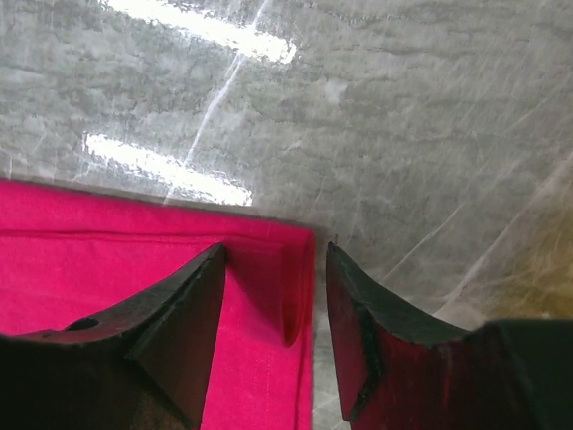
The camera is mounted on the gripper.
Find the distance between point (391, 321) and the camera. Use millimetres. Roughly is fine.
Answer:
About 78 millimetres.
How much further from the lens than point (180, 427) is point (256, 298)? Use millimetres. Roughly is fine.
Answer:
About 73 millimetres.
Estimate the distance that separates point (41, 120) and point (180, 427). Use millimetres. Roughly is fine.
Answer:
About 145 millimetres.
